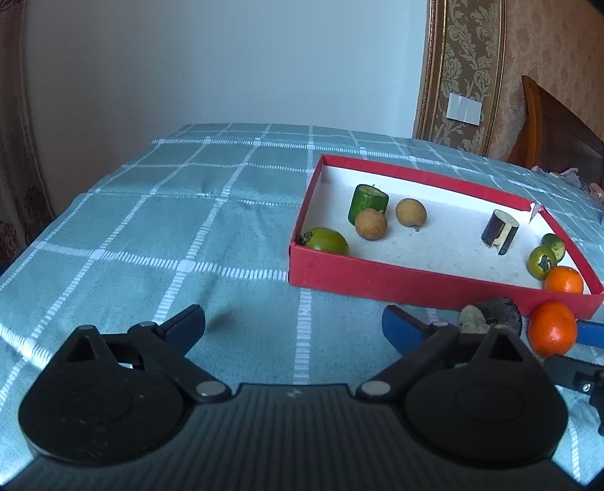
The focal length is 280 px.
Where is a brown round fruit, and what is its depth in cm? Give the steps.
Pixel: (370, 224)
Edge pixels: (371, 208), (371, 240)
Size in pixels = 240 - 208 = 32 px
Actual size ≈ 2.6 cm
Distance = focal length · actual size / size in pixels = 280 · 2.6 / 32 = 22.8 cm
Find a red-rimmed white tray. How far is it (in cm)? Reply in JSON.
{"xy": [441, 264], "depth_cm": 21.4}
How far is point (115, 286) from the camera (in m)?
0.173
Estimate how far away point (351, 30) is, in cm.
64.2
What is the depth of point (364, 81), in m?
0.743
